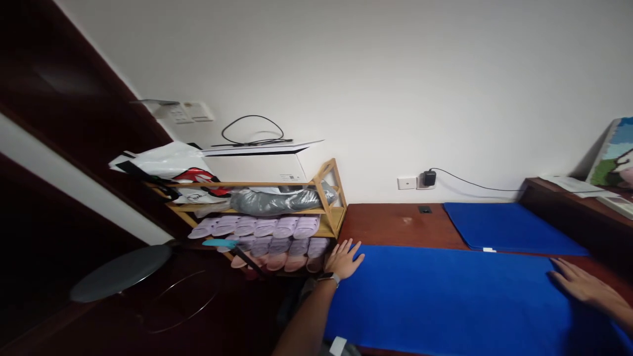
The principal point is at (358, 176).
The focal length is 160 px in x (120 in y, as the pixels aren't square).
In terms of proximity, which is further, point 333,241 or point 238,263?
point 238,263

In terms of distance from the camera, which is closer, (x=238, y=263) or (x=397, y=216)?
(x=397, y=216)

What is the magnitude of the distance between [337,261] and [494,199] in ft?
2.679

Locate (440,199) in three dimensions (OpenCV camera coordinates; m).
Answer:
(0.415, 0.153, 0.806)

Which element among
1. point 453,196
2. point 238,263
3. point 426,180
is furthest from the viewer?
point 238,263

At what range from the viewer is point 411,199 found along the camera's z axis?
0.820 m

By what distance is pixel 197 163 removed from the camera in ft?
1.835

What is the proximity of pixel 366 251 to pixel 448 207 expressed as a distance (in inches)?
19.46

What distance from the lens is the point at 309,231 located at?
0.685m

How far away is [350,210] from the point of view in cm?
83.1

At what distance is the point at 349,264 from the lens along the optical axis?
0.508 meters

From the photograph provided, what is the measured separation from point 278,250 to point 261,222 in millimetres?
248

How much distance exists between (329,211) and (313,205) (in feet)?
0.211

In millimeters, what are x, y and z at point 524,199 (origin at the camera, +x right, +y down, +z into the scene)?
(804, 145, 773)

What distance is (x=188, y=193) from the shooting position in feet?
2.197

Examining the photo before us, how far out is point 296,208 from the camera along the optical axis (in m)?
0.570

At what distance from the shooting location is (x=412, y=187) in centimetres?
76.8

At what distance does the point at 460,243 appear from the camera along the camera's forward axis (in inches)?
22.78

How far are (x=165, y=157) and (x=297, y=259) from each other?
83.5 centimetres

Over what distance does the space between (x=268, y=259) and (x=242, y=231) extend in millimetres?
366

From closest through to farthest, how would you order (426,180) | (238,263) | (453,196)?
(426,180)
(453,196)
(238,263)

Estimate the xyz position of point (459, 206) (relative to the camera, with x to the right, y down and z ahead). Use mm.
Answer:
(497, 195, 790)
